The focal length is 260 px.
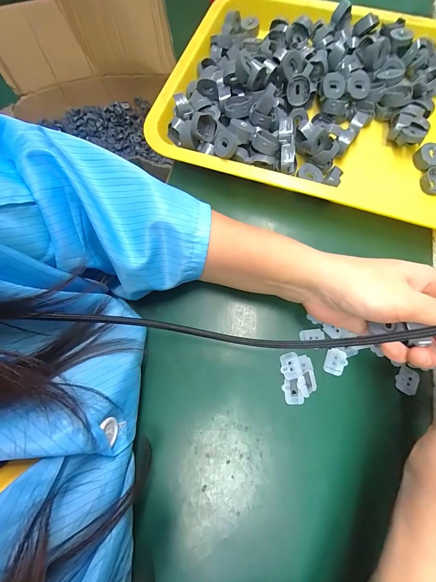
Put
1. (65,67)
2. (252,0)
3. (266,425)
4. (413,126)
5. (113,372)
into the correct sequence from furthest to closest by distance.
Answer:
1. (65,67)
2. (252,0)
3. (413,126)
4. (266,425)
5. (113,372)

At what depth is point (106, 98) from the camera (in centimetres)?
94.6

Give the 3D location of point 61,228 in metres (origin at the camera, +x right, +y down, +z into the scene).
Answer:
(-0.110, -0.046, 0.181)

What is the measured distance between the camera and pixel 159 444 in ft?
0.746

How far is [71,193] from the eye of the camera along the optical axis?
188mm

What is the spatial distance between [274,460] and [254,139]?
0.303m

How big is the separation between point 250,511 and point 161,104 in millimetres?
400

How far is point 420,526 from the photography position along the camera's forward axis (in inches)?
5.35

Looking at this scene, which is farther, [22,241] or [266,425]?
[266,425]

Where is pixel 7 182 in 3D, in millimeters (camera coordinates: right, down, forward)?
(-136, -72, 166)

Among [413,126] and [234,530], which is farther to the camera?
[413,126]

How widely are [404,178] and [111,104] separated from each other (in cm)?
111.6

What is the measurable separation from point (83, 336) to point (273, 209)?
0.744 feet

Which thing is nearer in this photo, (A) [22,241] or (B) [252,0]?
(A) [22,241]

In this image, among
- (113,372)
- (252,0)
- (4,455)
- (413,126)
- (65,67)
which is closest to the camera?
(4,455)

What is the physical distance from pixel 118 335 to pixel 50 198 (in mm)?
111

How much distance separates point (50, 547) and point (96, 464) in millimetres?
39

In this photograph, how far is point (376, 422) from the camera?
0.217 m

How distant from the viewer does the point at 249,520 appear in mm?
212

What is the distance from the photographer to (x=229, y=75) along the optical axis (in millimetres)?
257

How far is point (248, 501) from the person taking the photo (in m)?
0.212

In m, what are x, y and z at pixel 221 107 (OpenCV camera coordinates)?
(0.004, -0.208, 0.274)

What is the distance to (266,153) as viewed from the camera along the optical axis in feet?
0.851
